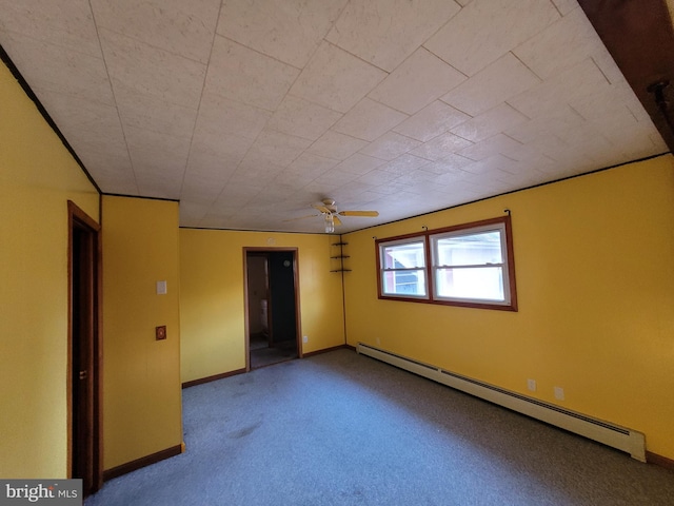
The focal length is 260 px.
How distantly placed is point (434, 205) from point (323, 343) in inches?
136

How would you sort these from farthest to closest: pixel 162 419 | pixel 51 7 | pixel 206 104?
pixel 162 419, pixel 206 104, pixel 51 7

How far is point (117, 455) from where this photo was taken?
2223mm

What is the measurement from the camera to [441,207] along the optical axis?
348 centimetres

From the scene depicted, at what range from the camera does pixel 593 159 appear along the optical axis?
2055 mm

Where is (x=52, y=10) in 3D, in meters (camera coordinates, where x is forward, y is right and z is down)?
(0.72, -0.79, -0.67)

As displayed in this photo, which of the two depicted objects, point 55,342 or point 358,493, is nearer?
point 55,342

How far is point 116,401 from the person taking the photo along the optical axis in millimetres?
2250

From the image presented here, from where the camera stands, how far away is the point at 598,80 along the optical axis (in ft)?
3.74

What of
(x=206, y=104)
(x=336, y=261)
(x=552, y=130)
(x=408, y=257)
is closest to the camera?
(x=206, y=104)

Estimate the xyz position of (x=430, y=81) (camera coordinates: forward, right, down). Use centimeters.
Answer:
(110, 40, -73)

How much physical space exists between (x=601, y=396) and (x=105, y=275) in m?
4.47

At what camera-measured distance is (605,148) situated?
1850 mm

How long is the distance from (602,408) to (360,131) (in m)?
3.12

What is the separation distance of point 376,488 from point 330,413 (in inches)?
43.6

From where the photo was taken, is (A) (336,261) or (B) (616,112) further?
(A) (336,261)

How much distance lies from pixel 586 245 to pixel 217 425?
413 cm

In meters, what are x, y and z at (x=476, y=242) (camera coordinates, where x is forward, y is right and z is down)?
(3.29, 1.77, -0.13)

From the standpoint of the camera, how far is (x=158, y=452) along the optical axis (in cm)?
237

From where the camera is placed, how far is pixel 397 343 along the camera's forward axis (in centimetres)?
430

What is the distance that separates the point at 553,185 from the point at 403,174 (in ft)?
5.26

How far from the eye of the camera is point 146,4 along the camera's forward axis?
0.73 meters

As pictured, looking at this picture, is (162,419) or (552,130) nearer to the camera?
(552,130)
